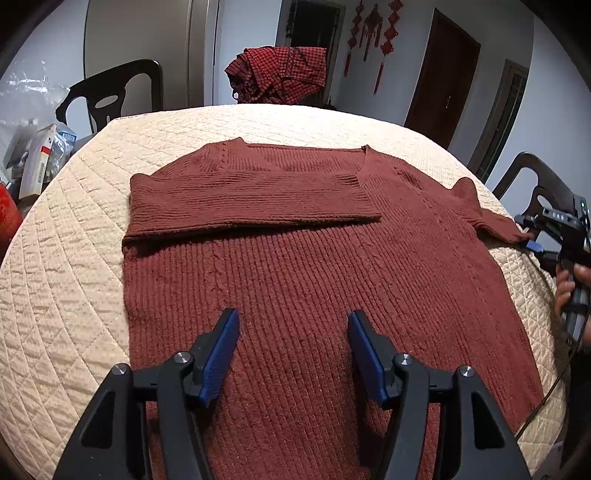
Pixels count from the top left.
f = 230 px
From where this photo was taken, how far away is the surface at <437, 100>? About 166.1cm
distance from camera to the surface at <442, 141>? About 203.2cm
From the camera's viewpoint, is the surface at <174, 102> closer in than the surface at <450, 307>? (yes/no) No
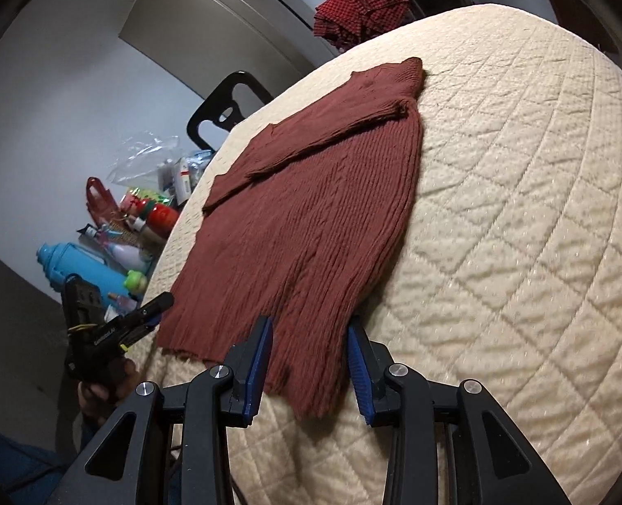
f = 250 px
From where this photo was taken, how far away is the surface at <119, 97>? About 77.0cm
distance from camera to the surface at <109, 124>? About 75.2cm
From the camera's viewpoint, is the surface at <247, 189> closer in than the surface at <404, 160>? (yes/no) No
